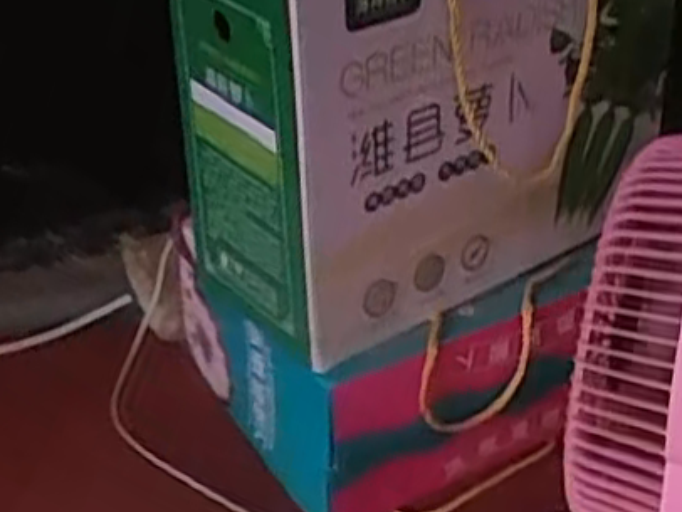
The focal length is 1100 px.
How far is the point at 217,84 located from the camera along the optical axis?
679mm

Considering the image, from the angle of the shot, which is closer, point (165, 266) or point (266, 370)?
point (266, 370)

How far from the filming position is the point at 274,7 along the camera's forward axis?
0.59 metres

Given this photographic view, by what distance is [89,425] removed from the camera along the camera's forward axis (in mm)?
844

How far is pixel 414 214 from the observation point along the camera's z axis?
0.71 m

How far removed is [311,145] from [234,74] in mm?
67

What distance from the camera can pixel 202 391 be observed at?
0.90 metres

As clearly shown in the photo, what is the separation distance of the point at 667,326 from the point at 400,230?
197 mm

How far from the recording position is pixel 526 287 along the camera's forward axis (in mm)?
783

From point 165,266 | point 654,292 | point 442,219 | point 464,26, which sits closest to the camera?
point 654,292

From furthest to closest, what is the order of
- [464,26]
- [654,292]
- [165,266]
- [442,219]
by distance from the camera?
[165,266] > [442,219] > [464,26] > [654,292]

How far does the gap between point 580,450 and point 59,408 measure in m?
0.42

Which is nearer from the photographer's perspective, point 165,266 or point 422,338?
point 422,338

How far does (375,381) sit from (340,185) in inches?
5.39

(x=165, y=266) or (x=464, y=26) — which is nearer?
(x=464, y=26)

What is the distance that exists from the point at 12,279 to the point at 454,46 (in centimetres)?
51.2

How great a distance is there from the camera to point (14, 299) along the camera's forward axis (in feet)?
3.27

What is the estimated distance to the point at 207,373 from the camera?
901mm

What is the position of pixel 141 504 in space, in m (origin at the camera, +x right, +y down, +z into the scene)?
(-0.142, 0.178, 0.797)

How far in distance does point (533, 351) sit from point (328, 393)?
0.17 metres

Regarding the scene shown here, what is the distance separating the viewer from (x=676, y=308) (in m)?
0.57

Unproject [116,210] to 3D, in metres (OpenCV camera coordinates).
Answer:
(-0.213, -0.043, 1.064)

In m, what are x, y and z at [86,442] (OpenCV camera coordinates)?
(-0.190, 0.139, 0.835)
